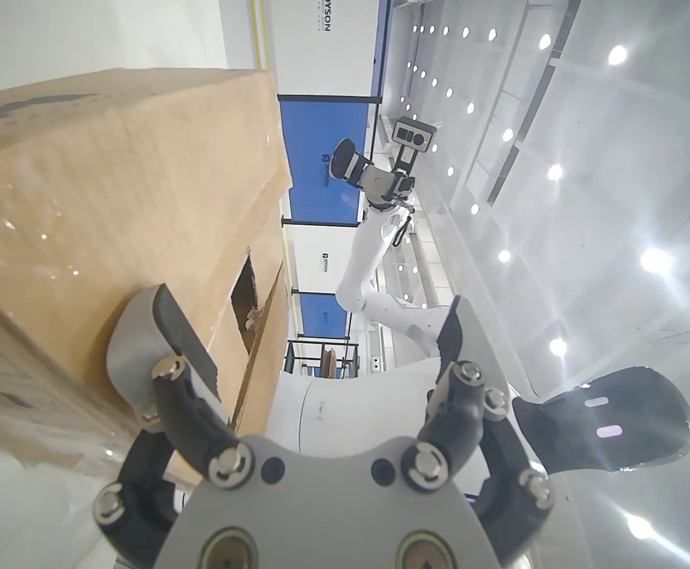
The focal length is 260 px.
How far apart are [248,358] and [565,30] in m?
6.970

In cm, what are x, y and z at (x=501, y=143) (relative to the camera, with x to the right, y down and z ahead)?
(365.6, -311.1, 531.1)

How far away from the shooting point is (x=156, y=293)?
0.294 feet

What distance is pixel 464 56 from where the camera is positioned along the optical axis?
19.076 feet

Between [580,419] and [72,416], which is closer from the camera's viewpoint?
[72,416]

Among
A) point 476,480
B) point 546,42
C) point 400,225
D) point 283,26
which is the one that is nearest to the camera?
point 476,480

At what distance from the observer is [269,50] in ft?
7.185

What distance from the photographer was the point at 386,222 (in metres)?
0.541

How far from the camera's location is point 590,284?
401.6cm

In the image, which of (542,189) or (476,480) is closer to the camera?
(476,480)

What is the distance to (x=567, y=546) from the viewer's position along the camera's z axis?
3.031 meters

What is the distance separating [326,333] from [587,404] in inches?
172.68

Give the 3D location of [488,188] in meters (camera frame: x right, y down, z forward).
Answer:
(3.620, -2.308, 5.776)

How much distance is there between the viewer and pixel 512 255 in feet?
17.430

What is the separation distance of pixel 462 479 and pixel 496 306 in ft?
19.504

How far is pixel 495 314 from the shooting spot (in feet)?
17.261

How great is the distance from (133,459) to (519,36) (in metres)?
7.675

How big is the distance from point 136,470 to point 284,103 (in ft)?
10.271

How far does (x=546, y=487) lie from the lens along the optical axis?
0.196ft

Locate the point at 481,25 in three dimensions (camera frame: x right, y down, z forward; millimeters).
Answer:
(3366, -5864, 5199)

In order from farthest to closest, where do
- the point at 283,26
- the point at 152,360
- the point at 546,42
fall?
the point at 546,42 > the point at 283,26 > the point at 152,360

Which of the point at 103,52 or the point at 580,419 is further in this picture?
the point at 580,419

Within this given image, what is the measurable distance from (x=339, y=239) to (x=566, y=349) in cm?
404.7
